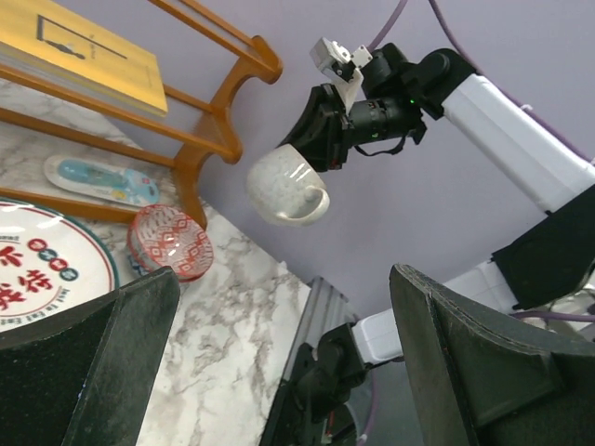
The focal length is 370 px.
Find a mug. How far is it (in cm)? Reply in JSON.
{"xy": [288, 194], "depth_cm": 43.7}
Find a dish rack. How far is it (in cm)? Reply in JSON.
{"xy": [257, 64], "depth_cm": 52.3}
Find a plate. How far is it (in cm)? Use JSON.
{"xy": [57, 267], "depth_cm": 40.2}
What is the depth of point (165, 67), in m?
0.683
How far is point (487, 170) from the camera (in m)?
0.635
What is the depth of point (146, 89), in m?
0.513
